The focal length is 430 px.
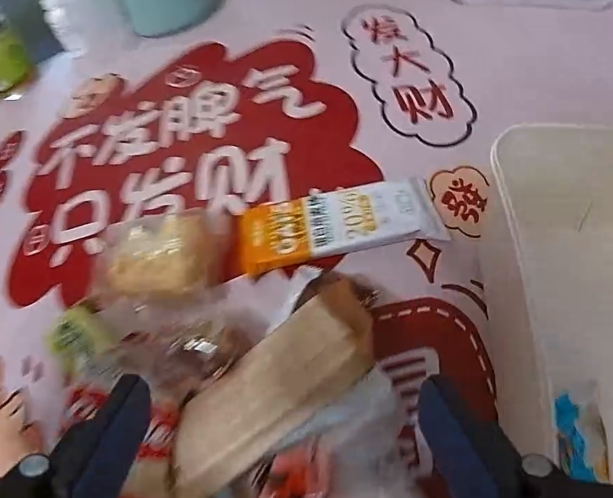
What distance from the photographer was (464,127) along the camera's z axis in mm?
297

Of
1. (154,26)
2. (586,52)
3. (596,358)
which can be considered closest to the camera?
(596,358)

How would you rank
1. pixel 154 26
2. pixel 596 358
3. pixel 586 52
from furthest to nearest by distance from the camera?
pixel 154 26, pixel 586 52, pixel 596 358

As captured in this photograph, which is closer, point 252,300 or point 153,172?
point 252,300

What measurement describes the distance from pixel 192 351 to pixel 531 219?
21.3 centimetres

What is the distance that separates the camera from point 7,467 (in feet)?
0.716

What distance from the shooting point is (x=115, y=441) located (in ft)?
0.270

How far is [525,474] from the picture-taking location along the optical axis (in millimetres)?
67

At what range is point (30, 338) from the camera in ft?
0.884

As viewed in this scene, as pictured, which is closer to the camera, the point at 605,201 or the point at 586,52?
the point at 605,201

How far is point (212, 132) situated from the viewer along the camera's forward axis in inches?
13.34

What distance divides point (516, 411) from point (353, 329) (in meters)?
0.084

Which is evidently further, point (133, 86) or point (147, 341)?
point (133, 86)

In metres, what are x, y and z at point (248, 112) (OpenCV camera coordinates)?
(-0.048, -0.116, 0.342)

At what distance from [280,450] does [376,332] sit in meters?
0.092

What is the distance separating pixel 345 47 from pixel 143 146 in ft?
0.685

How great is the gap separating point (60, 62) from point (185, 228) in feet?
1.457

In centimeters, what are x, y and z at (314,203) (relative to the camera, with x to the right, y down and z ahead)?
(0.5, -2.9, 26.2)

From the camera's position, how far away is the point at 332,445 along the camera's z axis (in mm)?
159

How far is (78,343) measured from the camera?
24.3cm

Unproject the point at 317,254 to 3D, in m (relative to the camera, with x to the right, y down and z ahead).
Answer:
(0.006, 0.003, 0.245)

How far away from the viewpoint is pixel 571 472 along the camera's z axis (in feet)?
0.492

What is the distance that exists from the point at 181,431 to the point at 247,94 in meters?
0.281
